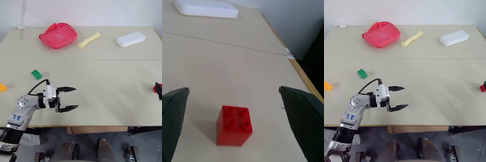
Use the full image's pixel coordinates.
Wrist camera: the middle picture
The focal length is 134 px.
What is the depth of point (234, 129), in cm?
12.4
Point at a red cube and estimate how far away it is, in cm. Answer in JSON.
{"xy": [234, 125], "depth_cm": 12.5}
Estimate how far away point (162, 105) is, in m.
0.067
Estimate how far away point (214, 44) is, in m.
0.300
